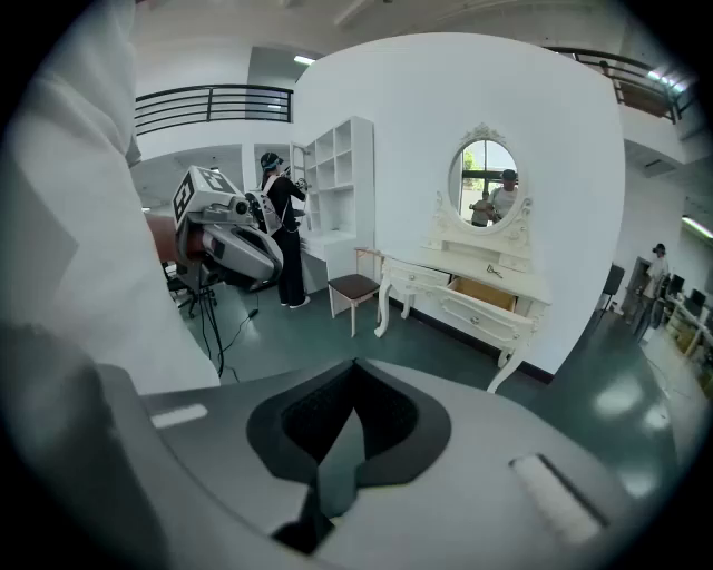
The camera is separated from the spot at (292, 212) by 59.4 in.
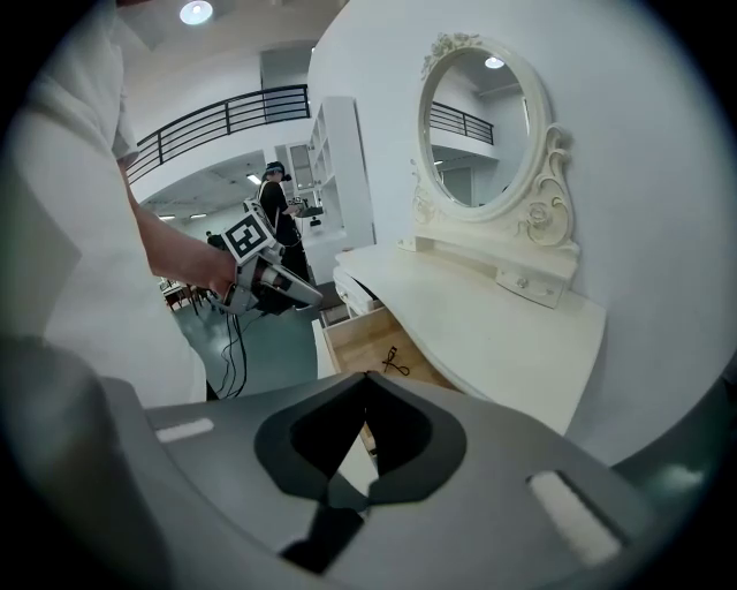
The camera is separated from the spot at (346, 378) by 3.8 in.
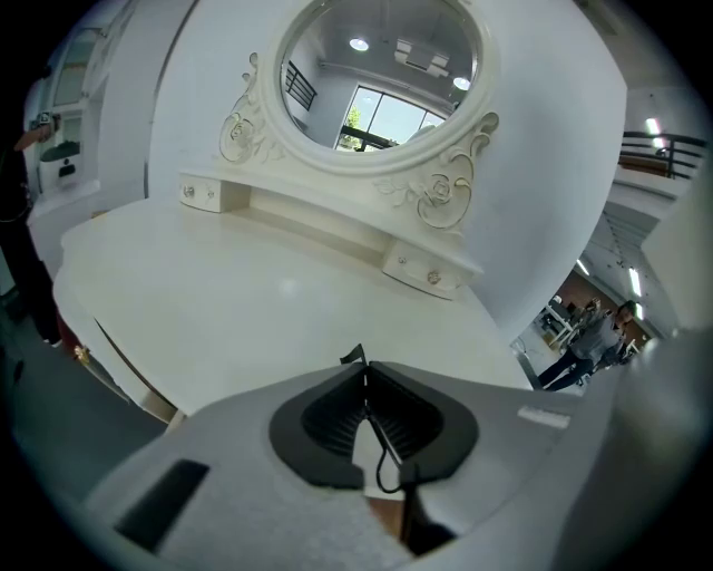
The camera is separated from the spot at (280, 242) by 11.4 in.
